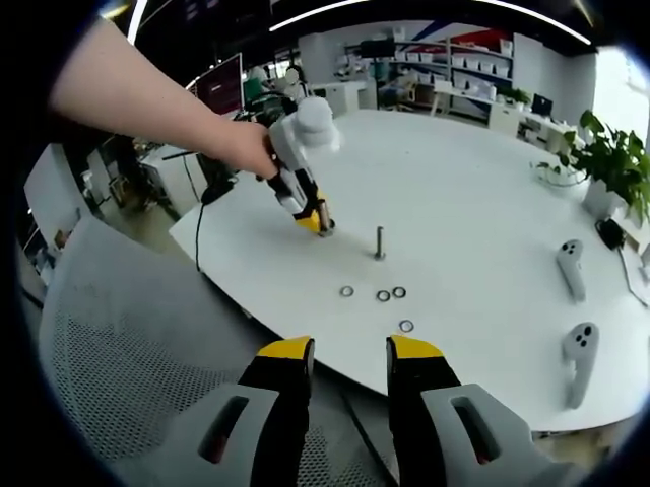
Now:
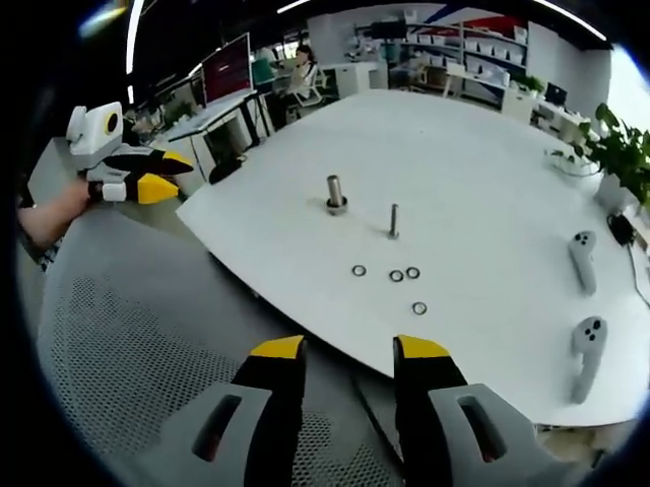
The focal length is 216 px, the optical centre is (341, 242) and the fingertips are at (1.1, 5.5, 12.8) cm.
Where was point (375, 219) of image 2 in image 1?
[362, 241]
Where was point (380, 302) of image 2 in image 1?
[368, 322]
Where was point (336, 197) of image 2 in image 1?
[324, 220]
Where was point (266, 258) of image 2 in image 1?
[257, 279]
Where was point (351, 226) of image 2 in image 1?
[339, 248]
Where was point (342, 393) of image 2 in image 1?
[335, 411]
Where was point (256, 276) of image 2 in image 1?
[247, 297]
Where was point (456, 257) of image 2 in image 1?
[442, 274]
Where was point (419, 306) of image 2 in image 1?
[406, 324]
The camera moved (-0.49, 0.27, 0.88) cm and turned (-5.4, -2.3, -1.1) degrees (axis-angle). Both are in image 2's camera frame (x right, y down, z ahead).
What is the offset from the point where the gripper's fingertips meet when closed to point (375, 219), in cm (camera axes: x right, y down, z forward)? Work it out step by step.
In image 1: (362, 241)
Lens distortion: small
With the camera's turn undone = (362, 241) rotated by (5.4, 2.3, 1.1) degrees = (371, 221)
Disparity in x = 371 - 375 = -4 px, too small to triangulate
Estimated depth ≈ 34.4 cm
Right of the camera ≈ 5.5 cm
Down from the camera ≈ -3.8 cm
Offset = (right, down, depth) - fingertips = (5.5, -3.8, 34.4) - (1.1, 5.5, 12.8) = (4.4, -9.3, 21.6) cm
Would the fingertips close on that exact spot? no
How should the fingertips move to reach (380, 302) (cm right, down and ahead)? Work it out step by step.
In image 1: (368, 322)
Lens distortion: small
With the camera's turn undone = (368, 322) rotated by (5.4, 2.3, 1.1) degrees = (375, 301)
Disparity in x = 375 - 380 = -5 px, too small to triangulate
Estimated depth ≈ 25.5 cm
Right of the camera ≈ 4.8 cm
Down from the camera ≈ 7.4 cm
Offset = (right, down, depth) - fingertips = (4.8, 7.4, 25.5) - (1.1, 5.5, 12.8) = (3.7, 1.9, 12.7) cm
Would the fingertips close on that exact spot? no
